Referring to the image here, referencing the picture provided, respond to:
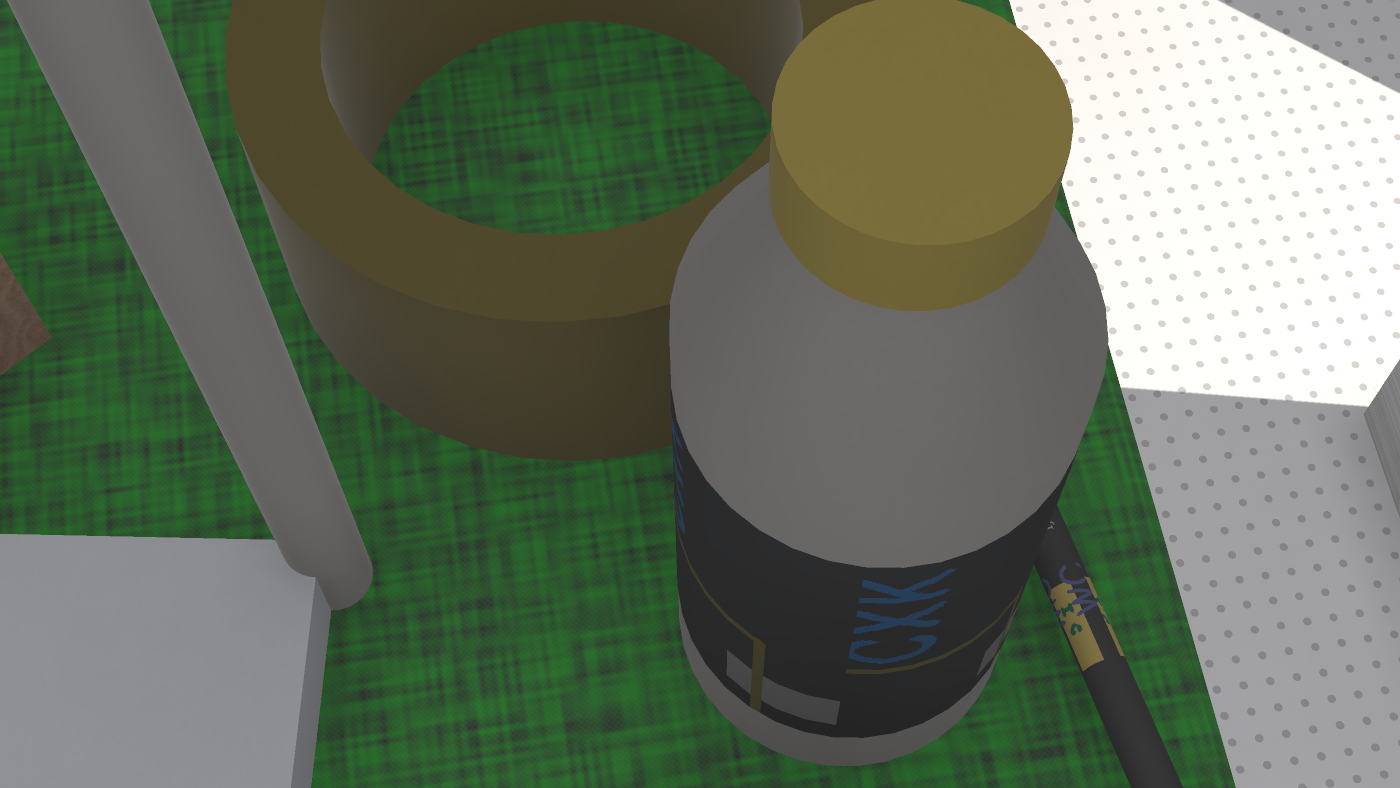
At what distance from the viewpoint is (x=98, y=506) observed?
332mm

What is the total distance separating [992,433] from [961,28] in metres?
0.045

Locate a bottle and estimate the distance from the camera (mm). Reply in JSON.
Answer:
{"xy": [879, 382], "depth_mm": 214}

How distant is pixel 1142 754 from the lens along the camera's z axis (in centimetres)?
30.5

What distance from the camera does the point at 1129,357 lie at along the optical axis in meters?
1.133

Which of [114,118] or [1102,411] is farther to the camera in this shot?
[1102,411]

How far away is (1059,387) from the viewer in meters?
0.225

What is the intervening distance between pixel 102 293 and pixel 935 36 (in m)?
0.195

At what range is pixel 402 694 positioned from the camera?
1.041ft

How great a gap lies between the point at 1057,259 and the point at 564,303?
0.095 metres

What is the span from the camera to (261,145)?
0.307 m

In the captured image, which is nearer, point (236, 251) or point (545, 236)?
point (236, 251)

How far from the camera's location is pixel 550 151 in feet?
1.192

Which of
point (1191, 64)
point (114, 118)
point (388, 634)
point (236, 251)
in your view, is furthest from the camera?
point (1191, 64)

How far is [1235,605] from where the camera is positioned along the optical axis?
3.496 ft

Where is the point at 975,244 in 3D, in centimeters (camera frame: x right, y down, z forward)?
(2.7, -1.4, 19.5)

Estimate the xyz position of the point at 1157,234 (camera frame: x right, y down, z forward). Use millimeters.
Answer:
(266, -93, 1169)

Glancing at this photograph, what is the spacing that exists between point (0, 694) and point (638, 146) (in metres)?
0.144
